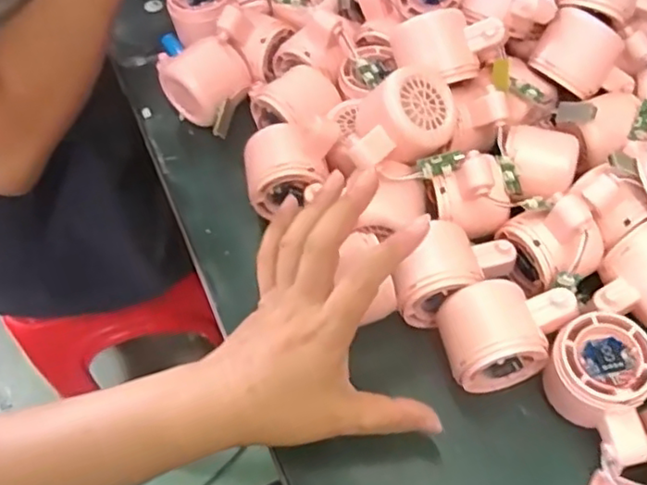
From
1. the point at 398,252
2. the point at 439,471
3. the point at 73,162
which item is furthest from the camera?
the point at 73,162

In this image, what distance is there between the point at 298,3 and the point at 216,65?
86 mm

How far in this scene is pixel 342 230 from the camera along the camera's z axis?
34.7cm

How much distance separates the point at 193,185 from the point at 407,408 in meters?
0.255

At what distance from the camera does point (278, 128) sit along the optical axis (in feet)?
1.500

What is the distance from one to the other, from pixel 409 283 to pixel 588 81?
0.734ft

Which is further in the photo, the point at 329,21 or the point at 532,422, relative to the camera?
the point at 329,21

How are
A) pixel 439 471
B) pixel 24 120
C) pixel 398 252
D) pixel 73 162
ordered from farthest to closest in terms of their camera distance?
1. pixel 73 162
2. pixel 24 120
3. pixel 439 471
4. pixel 398 252

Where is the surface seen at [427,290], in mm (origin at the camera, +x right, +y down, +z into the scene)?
(64, 29, 378)

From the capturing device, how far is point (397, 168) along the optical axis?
42.7cm

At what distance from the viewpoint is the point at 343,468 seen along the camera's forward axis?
377 mm

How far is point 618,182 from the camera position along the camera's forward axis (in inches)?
14.73

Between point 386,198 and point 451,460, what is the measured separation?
17.3 centimetres

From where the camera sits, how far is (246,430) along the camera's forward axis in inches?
13.69

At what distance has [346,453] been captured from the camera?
1.256ft

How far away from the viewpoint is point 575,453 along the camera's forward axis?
358mm

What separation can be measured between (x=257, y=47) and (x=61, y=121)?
0.524 feet

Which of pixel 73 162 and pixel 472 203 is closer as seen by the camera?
pixel 472 203

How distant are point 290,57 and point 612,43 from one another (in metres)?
0.251

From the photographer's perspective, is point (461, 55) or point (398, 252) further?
point (461, 55)

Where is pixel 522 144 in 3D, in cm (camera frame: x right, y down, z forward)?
(14.0, -6.9, 42.5)

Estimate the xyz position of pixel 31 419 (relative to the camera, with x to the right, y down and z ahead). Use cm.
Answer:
(-15.9, 9.8, 36.6)

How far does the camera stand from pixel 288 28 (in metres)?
0.531
